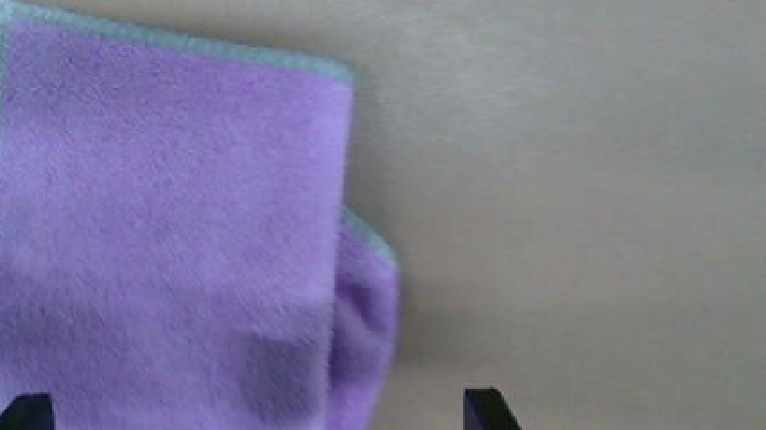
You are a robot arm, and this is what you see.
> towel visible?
yes
